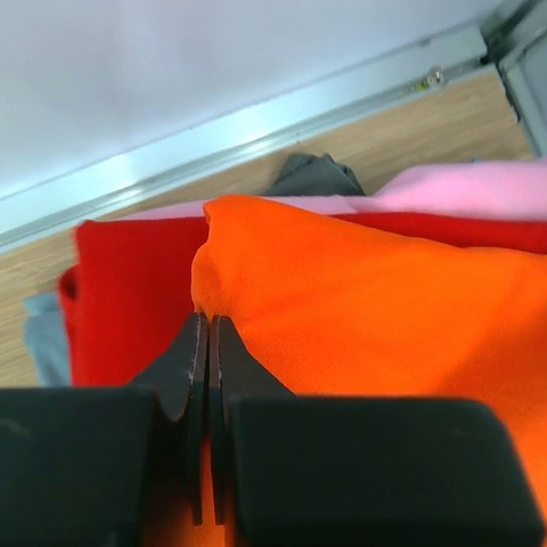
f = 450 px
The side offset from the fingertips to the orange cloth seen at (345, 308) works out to 4.7 cm to the right.
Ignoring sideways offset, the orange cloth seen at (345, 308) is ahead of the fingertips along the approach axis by 0.7 cm.
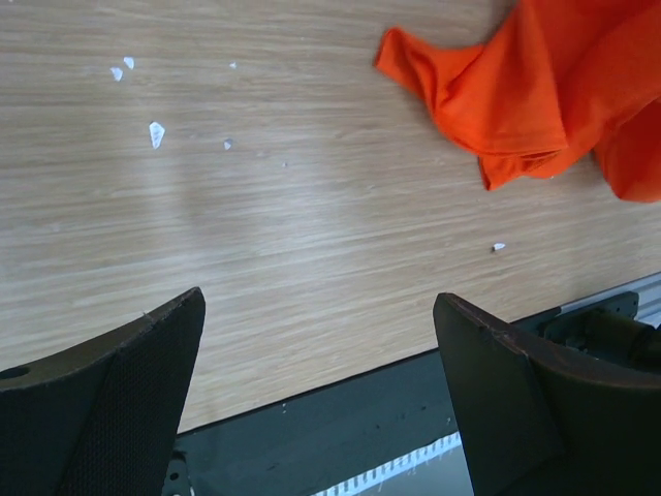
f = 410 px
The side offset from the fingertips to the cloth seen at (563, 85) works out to 22.7 cm to the right.
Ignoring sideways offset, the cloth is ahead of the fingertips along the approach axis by 28.2 cm.
